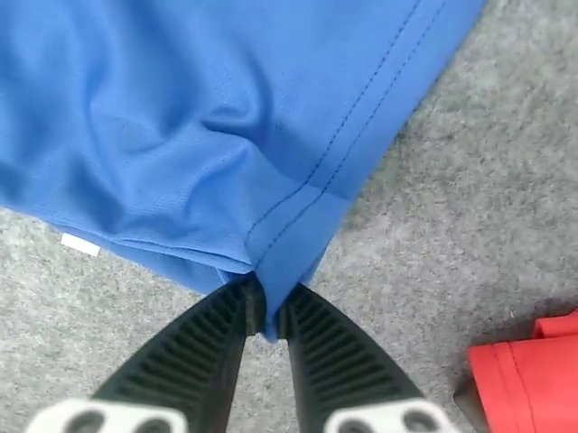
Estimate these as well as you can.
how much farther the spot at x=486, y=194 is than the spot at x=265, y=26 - 3 cm.
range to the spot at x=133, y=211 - 15 cm.
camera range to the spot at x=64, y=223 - 15 cm.
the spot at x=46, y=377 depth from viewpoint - 20 cm.
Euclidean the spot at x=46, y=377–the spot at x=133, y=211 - 11 cm.
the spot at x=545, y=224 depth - 17 cm.
